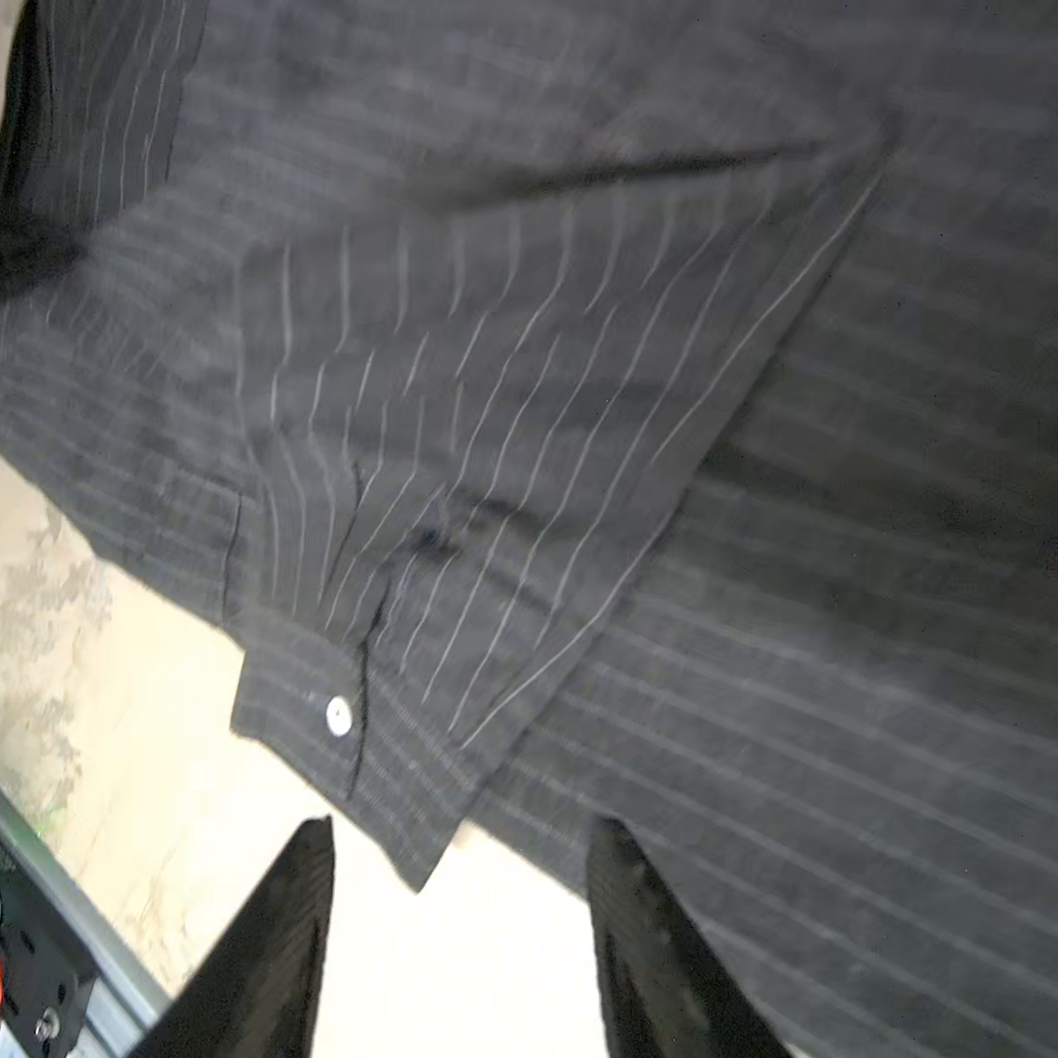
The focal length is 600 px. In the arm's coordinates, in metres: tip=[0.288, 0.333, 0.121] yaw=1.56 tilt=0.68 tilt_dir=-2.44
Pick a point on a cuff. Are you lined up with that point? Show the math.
Cuff: pixel (320, 677)
Going straight down, the gripper lands at: (604, 709)
Error right in the picture ≈ -0.100 m
Error up in the picture ≈ 0.002 m
Picture right, in the arm's axes = (cos(yaw), sin(yaw)) = (cos(1.56), sin(1.56)) = (0.011, 1.000)
Picture up, in the arm's axes = (-sin(yaw), cos(yaw)) = (-1.000, 0.011)
Move = error right × picture right + error up × picture up = -0.100 × (0.011, 1.000) + 0.002 × (-1.000, 0.011) = (-0.003, -0.100) m
New position = tip + move = (0.288, 0.333) + (-0.003, -0.100) = (0.285, 0.233) m
Length of the move = √((-0.003)² + (-0.100)²) = 0.100 m
Lined up (within 0.02 m)? 0.100 ≥ 0.02, so no
